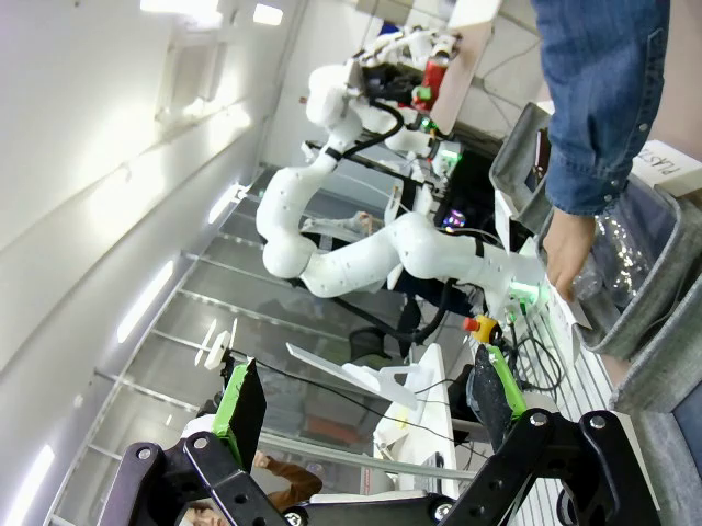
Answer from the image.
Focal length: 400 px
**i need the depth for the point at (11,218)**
About 1.36 m.

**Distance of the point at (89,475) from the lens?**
About 1.98 m.

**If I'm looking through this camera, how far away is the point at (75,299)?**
About 2.11 m.

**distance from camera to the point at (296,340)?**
About 3.74 m.

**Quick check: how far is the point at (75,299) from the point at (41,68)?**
About 1.46 m.

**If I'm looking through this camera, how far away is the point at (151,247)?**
About 3.12 m.

